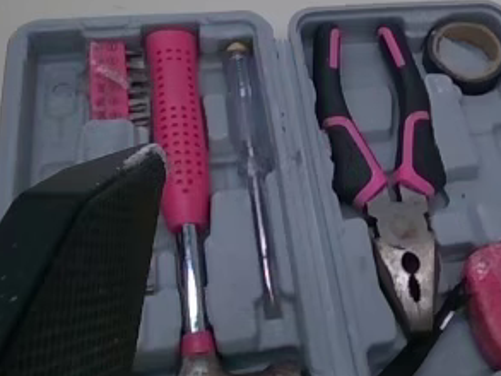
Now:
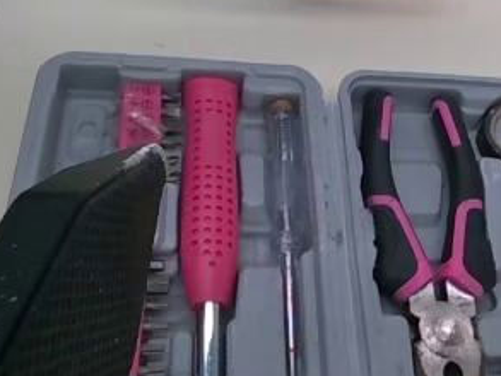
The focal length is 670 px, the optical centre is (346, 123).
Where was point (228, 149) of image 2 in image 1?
[190, 91]
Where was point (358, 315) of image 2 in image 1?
[320, 221]
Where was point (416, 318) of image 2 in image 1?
[374, 219]
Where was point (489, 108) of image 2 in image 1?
[431, 30]
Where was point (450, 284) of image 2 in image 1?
[403, 187]
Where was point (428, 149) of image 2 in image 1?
[377, 73]
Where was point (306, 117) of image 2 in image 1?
[260, 55]
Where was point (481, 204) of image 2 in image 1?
[427, 115]
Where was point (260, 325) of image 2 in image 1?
[234, 238]
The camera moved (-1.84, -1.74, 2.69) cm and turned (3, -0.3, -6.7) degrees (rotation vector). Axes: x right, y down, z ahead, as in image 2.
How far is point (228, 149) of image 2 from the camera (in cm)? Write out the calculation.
Match in image 1: (190, 91)
Lens distortion: small
Without the rotation = (190, 91) rotated by (-3, 0.3, 6.7) degrees = (197, 108)
Shift in y = 108 - 149 = -41 px
Pixels from centre = 108 - 123 = -15 px
Depth = (focal length * move down - pixels from centre * move ahead) / shift = (670 * (-1.74) - (-15) * 2.69) / (-41) = (-1165.8 - (-40.35)) / (-41) = -1125.45 / (-41) = 27.5 cm
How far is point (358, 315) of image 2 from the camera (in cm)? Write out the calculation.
Match in image 1: (320, 221)
Lens distortion: small
Without the rotation = (320, 221) rotated by (-3, 0.3, 6.7) degrees = (310, 253)
Shift in y = 253 - 315 = -62 px
Pixels from centre = 253 - 123 = 130 px
Depth = (focal length * move down - pixels from centre * move ahead) / shift = (670 * (-1.74) - 130 * 2.69) / (-62) = (-1165.8 - 349.7) / (-62) = -1515.5 / (-62) = 24.4 cm
